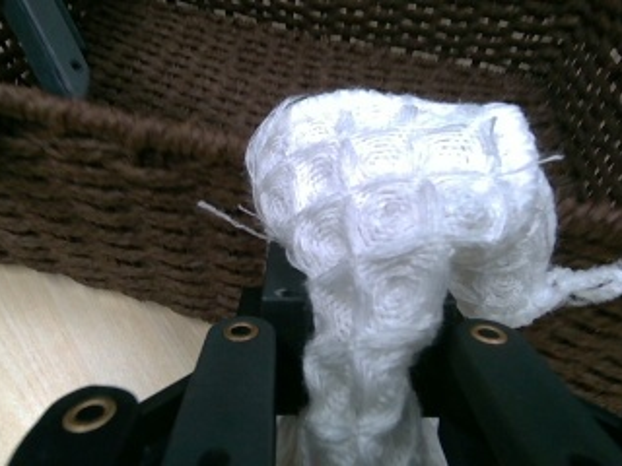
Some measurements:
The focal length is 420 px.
Distance of pixel (121, 187) from the lens?
13.2 cm

Need to know the nearer one: pixel (356, 331) or the brown woven basket at (61, 183).
pixel (356, 331)

Let me know the depth of the white cloth at (401, 212).
6.4 cm

From the camera's point of view, which is nearer: pixel (343, 218) or pixel (43, 404)?
pixel (343, 218)

Is pixel (271, 280) nearer to the camera than pixel (115, 257), or the other way round?
pixel (271, 280)

Measure the straight-line distance from pixel (43, 404) to the brown woven basket at (61, 183).
10.7 cm

Tell me the distance between the white cloth at (401, 212) and pixel (343, 218).
0.9 cm

What's the distance from my viewpoint to pixel (358, 299)?
6.8 cm

